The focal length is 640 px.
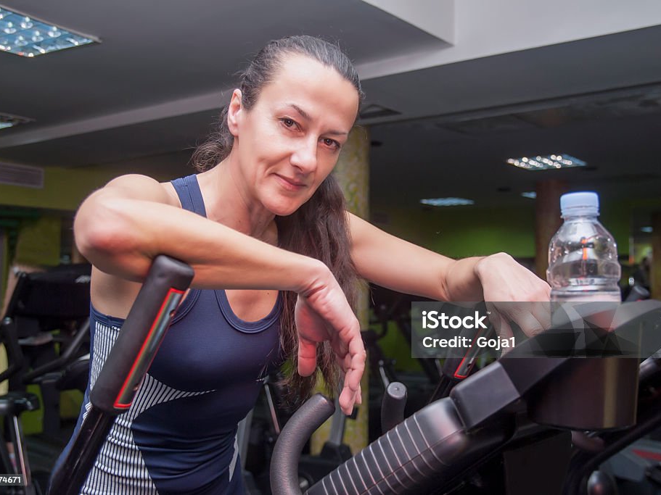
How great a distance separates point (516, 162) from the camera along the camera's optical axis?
5507 millimetres

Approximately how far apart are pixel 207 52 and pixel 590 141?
9.87ft

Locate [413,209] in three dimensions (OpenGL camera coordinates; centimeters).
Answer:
(39, 18, -299)

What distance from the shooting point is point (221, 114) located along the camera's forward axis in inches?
46.5

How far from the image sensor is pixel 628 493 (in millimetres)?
3186

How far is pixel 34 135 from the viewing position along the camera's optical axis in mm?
5157

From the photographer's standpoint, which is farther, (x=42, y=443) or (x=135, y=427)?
(x=42, y=443)

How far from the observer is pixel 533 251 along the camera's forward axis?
4.47 meters

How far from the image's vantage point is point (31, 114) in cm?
469

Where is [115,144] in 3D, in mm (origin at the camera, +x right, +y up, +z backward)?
(-1767, 845, -5270)

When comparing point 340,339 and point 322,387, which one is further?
point 322,387

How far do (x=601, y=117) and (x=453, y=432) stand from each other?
4272 mm

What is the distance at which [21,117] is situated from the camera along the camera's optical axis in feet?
15.5

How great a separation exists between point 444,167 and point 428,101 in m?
1.82

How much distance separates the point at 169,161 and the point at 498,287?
540 centimetres

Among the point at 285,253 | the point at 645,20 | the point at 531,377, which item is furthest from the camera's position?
the point at 645,20

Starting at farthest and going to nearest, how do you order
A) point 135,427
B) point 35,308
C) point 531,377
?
point 35,308
point 135,427
point 531,377

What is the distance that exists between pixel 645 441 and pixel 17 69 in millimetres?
4393

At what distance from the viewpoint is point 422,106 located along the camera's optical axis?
164 inches

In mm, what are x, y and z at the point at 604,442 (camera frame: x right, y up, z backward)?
(566, -404, -1316)

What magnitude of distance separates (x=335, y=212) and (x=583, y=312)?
0.64m

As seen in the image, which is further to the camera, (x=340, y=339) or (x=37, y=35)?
(x=37, y=35)

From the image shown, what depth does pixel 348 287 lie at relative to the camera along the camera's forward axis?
1077 millimetres
